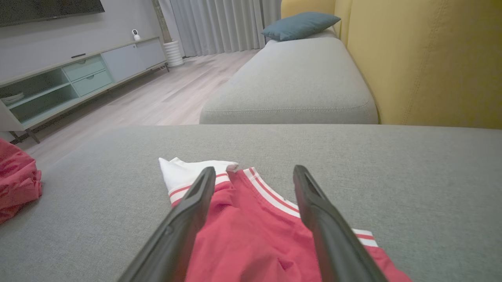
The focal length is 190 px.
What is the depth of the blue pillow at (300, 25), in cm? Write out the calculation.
Real size ≈ 51.8 cm
Edge pixels: (266, 36), (334, 16)
Size in the image = √((334 - 266)² + (36 - 16)²) = 71 px
Distance from the camera = focal length · real size / size in the image = 190 · 51.8 / 71 = 138.6 cm
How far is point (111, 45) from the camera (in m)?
2.426
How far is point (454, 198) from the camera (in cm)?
20.7
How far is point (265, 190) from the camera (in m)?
0.246
